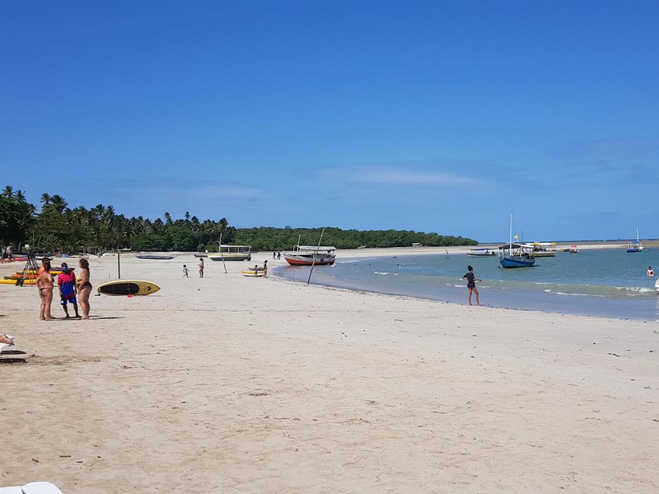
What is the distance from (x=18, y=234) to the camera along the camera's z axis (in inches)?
2957

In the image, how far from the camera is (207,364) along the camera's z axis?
8783 mm

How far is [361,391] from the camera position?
7288 millimetres

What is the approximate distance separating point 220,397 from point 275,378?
48.6 inches

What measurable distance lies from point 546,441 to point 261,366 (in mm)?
4428

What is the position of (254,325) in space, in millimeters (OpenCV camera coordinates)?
(-1755, 1826, 13988)

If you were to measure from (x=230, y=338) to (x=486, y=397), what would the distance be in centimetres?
588

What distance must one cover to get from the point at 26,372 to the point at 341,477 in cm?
525

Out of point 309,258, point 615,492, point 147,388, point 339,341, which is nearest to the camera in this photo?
point 615,492

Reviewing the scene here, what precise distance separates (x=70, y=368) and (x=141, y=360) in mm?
1027

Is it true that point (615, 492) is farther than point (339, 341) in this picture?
No

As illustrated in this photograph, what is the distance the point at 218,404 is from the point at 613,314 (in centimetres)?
1756

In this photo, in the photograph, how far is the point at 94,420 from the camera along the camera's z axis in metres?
5.84

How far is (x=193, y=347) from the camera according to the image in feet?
33.9

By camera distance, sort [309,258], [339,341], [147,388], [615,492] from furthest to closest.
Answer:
1. [309,258]
2. [339,341]
3. [147,388]
4. [615,492]

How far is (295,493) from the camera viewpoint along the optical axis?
13.9 feet

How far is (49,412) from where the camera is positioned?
19.8 feet

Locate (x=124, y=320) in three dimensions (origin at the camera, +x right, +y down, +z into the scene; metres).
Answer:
(-4.78, 1.73, 14.09)

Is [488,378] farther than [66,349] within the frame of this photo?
No

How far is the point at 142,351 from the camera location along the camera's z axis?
9.75m

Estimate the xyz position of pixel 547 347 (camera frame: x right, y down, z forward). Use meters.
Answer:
(4.23, 1.96, 11.46)

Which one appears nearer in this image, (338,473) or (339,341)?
(338,473)

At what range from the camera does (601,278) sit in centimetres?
4389
